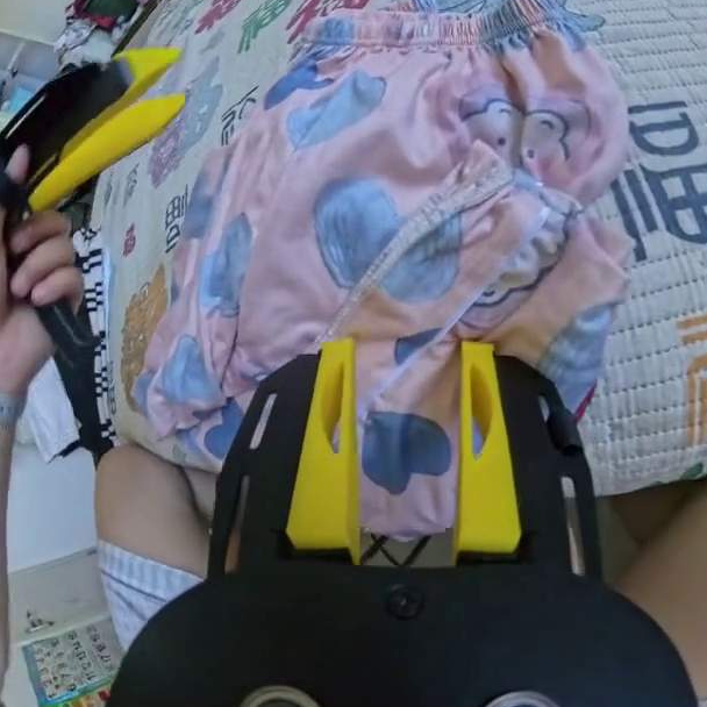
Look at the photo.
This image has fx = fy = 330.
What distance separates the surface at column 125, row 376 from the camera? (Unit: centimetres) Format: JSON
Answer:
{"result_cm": 38.5}
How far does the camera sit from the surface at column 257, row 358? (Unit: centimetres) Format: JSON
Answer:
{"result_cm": 18.5}
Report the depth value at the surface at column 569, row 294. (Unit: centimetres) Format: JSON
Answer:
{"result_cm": 9.5}
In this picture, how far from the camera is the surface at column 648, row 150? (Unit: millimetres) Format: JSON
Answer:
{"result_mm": 87}
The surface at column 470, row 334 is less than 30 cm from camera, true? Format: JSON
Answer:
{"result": true}
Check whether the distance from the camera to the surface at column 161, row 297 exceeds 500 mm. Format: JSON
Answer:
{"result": false}
